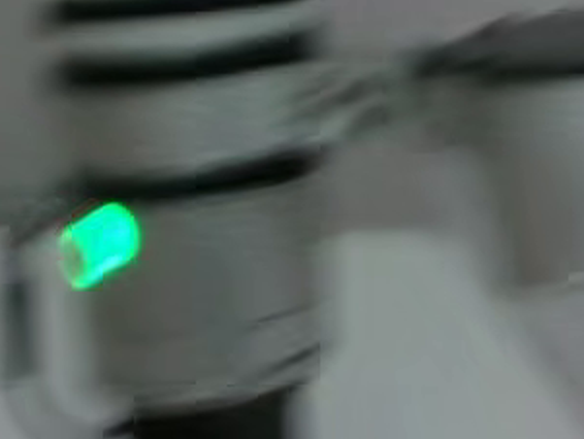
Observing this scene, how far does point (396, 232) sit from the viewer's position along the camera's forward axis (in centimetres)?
85.8

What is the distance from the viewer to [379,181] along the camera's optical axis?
868 millimetres

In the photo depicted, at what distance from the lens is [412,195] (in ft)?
2.77

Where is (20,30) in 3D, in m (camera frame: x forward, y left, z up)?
(0.890, 0.202, 0.141)

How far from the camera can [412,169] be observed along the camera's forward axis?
840mm

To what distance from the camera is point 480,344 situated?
0.74 meters

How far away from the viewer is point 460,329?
29.60 inches

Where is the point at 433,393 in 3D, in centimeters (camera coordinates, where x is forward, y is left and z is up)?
(69.0, -8.4, -10.3)

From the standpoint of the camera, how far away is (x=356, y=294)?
75.7cm

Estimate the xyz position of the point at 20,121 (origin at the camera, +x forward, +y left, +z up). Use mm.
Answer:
(934, 213, 77)

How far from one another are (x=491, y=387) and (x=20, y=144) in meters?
0.45

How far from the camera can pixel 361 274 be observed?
2.533 feet

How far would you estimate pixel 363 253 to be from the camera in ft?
2.60

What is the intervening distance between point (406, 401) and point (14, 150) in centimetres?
42.4
